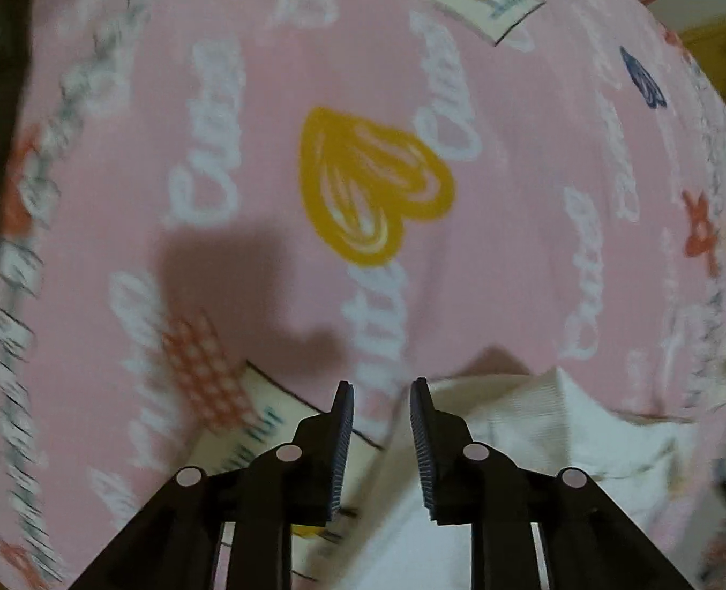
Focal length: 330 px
- the folded white garment at x=525, y=434 camera distance: 8.1 in
- depth to the spot at x=389, y=248: 9.1 in
- camera depth of the pink printed bedspread at x=278, y=113: 8.3 in
